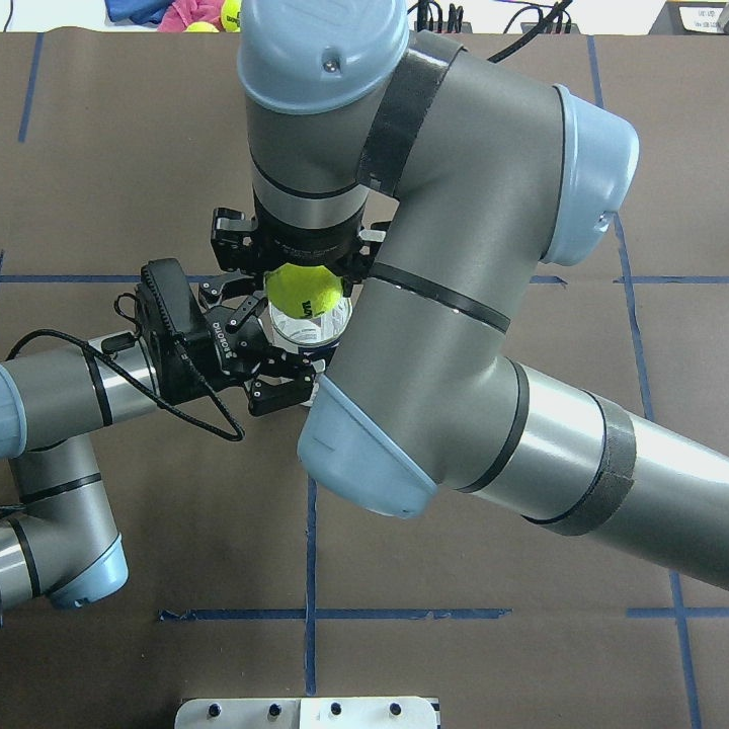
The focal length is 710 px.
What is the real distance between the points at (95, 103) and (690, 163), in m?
0.824
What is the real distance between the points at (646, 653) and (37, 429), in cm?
64.4
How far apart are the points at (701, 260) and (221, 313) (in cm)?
63.4
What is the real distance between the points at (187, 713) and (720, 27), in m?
1.192
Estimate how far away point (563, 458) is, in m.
0.351
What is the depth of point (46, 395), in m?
0.555
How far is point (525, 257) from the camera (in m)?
0.331
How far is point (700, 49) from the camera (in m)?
1.034
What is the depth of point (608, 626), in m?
0.756
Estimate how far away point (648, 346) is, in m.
0.866
